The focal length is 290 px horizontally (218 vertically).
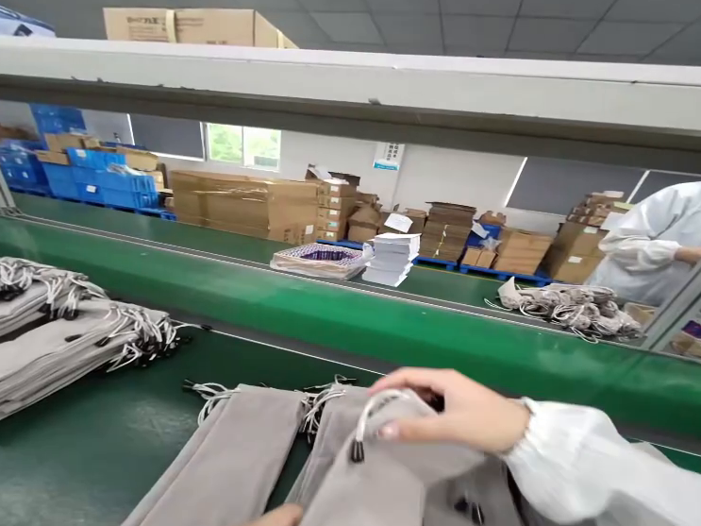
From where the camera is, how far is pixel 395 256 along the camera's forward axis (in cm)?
79.8

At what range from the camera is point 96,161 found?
4787mm

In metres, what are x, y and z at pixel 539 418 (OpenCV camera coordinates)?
(0.125, 0.136, 0.172)

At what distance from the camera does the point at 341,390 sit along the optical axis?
327mm

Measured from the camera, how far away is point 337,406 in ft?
1.023

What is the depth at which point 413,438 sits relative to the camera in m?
0.185

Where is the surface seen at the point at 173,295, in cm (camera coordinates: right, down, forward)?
(-38.6, 9.9, 67.0)

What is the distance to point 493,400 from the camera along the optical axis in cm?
19.2

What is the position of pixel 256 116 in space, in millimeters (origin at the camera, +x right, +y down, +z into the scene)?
(-182, -379, 638)

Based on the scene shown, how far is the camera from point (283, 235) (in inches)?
54.97

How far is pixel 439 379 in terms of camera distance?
212mm

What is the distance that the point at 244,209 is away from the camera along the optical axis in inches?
50.95

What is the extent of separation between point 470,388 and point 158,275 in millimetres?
796
